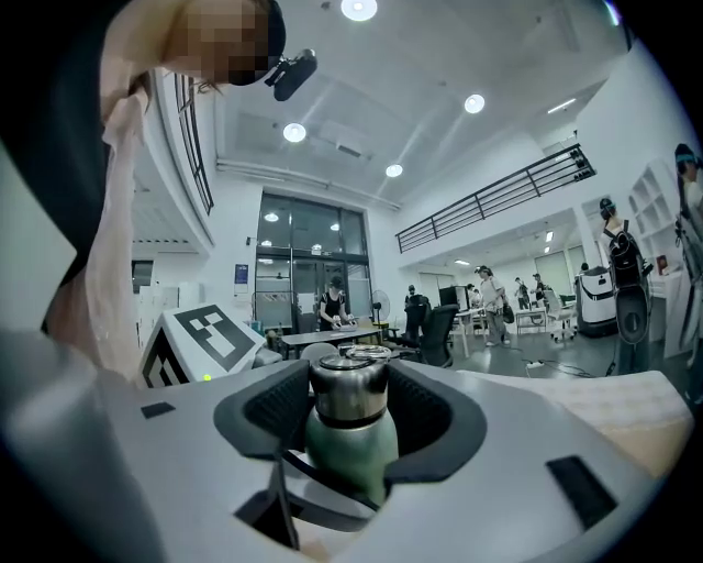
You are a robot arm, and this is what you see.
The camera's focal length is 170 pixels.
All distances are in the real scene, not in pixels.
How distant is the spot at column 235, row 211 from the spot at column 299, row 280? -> The distance of the spot at column 299, row 280 from the spot at column 235, row 211 is about 242 centimeters.
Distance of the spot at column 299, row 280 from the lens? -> The distance from the camera to the spot at column 299, row 280 comes out to 429 centimeters.
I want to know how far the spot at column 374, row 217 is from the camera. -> Measured from the camera, the spot at column 374, row 217 is 576 centimeters away.
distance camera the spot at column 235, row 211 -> From the lens, the spot at column 235, row 211 is about 347 centimeters away.
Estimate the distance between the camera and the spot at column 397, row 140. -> The z-distance from the camera to the spot at column 397, row 140 is 363 centimeters.
